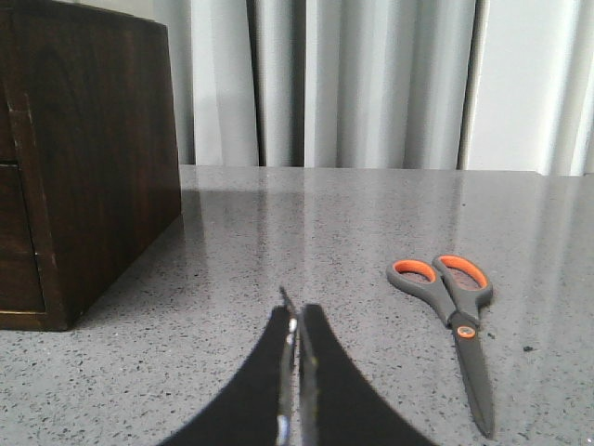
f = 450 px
### side-to-side offset of the scissors at pixel [450, 321] from fingertips
(Unit: millimetres) Digits only. Count right as positive.
103

### Estimate how much forward motion is left before the fingertips come level with the scissors at pixel [450, 321]. (Unit: millimetres) Digits only.
163

